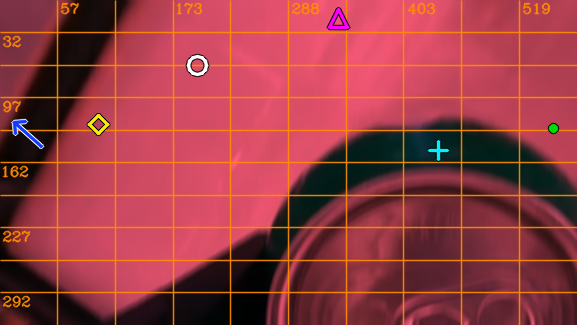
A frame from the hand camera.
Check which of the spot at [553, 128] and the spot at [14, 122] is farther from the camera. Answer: the spot at [14, 122]
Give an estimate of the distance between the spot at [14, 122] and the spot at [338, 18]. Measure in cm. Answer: Around 20.6 cm, point to point.
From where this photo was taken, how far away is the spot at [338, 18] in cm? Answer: Approximately 27.4 cm.
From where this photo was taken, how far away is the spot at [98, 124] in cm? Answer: I'd say 32.4 cm.
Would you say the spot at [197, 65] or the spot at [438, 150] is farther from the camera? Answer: My answer is the spot at [197, 65].
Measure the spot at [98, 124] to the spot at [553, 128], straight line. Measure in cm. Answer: The distance is about 27.2 cm.
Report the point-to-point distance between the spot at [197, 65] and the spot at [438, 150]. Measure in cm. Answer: Roughly 24.4 cm.
